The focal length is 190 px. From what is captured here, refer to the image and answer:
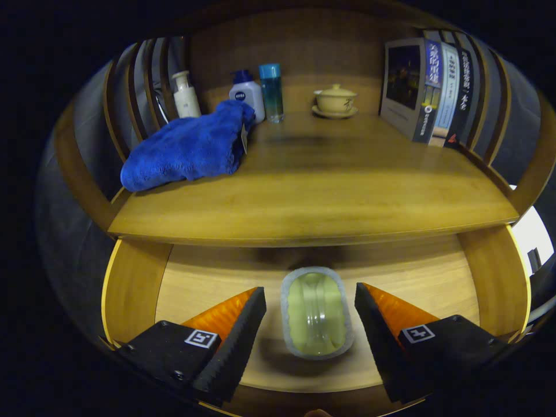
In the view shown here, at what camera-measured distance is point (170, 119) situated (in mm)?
299

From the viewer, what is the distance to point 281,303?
0.655 ft

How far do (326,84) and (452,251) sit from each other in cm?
45.0

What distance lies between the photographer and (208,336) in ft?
0.216

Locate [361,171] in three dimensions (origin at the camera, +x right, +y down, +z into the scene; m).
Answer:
(0.087, -0.046, 0.185)

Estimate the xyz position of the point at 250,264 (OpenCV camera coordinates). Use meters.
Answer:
(-0.042, 0.092, 0.264)

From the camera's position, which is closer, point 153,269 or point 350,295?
point 350,295

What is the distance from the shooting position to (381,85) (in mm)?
290

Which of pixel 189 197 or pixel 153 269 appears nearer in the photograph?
pixel 189 197

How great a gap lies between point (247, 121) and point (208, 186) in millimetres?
138

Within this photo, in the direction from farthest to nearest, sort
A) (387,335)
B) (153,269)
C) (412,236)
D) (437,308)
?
(153,269) > (437,308) > (412,236) > (387,335)

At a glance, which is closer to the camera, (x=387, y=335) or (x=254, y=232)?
(x=387, y=335)

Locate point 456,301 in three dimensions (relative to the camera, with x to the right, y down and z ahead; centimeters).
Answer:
(24.6, 15.3, 14.3)

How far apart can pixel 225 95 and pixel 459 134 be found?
0.496 m

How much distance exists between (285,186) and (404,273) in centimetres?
21.0

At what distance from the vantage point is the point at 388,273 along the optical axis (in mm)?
212

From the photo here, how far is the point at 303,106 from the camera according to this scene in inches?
14.76

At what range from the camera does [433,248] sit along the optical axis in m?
0.217

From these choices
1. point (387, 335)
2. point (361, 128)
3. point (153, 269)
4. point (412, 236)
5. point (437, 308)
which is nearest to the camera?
point (387, 335)

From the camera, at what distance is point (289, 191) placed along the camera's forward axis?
176mm

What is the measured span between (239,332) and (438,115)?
0.374 meters

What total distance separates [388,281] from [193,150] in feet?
0.978

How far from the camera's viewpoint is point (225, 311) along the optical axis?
103 millimetres
